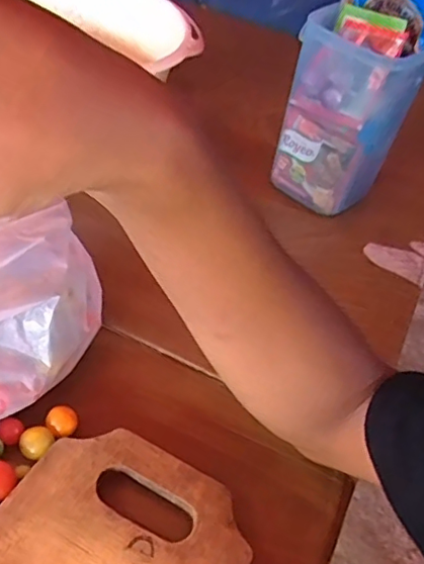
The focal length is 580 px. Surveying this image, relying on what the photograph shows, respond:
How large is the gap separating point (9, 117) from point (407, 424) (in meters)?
0.228

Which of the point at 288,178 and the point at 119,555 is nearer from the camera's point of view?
the point at 119,555

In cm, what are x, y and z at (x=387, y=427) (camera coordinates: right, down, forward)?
(8.7, 7.4, 28.9)

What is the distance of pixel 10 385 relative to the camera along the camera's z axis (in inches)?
13.16

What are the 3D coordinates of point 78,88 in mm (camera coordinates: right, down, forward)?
(-33, -46, 146)

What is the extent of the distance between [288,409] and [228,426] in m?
0.094

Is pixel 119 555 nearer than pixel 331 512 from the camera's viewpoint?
Yes

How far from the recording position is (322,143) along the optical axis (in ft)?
1.766

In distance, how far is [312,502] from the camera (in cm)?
35.6

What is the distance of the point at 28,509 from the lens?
303 mm

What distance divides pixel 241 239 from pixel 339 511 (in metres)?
0.228

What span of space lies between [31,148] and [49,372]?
0.754 feet

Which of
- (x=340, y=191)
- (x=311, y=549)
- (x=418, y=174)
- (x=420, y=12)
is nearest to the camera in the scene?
(x=311, y=549)

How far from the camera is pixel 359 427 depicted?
31.1 centimetres

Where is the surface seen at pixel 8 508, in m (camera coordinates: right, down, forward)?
(-0.113, 0.126, 0.302)

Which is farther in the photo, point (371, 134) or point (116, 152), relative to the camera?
point (371, 134)

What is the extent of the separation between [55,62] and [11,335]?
224mm

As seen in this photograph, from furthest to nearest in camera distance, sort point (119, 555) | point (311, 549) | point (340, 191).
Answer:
point (340, 191), point (311, 549), point (119, 555)

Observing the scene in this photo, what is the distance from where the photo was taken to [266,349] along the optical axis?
25.8cm

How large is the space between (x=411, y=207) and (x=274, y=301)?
0.435 metres

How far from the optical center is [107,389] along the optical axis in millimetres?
390

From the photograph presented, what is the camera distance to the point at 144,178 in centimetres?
16.4

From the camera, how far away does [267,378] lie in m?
0.274
